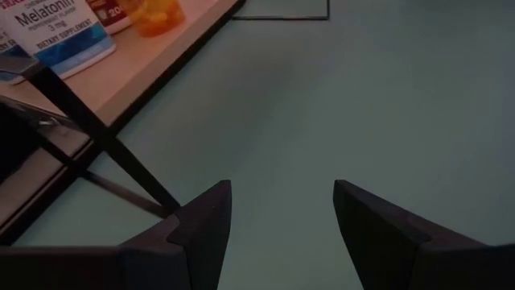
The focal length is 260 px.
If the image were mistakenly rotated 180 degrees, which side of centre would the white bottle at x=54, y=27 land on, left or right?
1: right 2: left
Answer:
1
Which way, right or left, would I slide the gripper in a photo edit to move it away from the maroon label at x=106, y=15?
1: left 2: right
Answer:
2
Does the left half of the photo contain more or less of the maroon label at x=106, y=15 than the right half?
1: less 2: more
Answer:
2
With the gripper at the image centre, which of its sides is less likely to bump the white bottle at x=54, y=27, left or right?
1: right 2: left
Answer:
1
